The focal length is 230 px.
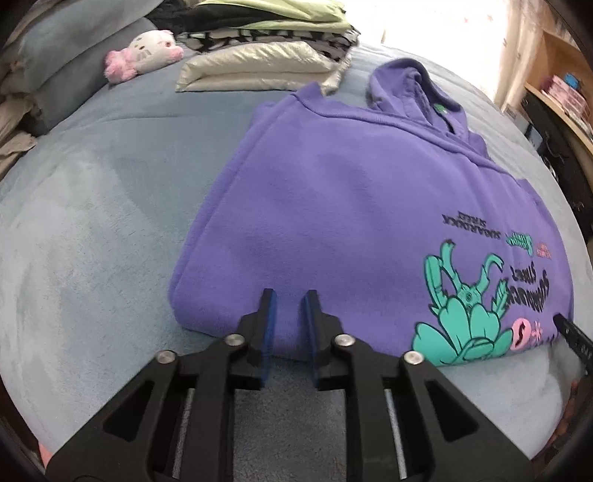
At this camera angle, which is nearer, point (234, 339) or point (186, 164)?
point (234, 339)

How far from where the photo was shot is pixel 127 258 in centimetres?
14.8

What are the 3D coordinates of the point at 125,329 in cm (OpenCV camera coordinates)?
(-11.8, 6.2, 11.8)

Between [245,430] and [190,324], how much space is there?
0.242 feet

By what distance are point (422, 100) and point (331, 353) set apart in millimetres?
501

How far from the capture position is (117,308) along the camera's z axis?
12.5 centimetres

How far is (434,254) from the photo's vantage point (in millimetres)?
150

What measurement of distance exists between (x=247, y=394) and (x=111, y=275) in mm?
136

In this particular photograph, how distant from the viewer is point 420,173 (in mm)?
190

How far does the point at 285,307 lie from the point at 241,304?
0.024 m

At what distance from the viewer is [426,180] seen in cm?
18.7

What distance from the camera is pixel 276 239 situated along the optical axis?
0.467ft

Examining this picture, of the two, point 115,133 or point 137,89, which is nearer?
point 115,133

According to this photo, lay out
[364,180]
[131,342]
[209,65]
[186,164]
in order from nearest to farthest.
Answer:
1. [131,342]
2. [364,180]
3. [186,164]
4. [209,65]

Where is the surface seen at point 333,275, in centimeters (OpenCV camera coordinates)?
(2.3, 2.1, 13.7)

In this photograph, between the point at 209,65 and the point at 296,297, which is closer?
the point at 296,297

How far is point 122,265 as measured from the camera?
14.4 cm

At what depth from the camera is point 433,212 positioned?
169 millimetres

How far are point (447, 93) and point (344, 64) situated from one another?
440 mm

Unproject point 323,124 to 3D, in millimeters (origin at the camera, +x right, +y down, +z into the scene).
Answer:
(29, -122, 220)

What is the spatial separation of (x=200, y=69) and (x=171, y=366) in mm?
448

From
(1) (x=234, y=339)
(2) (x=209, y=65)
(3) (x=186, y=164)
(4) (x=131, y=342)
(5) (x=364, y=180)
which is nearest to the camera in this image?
(1) (x=234, y=339)

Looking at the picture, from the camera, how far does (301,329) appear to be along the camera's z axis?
4.66 inches
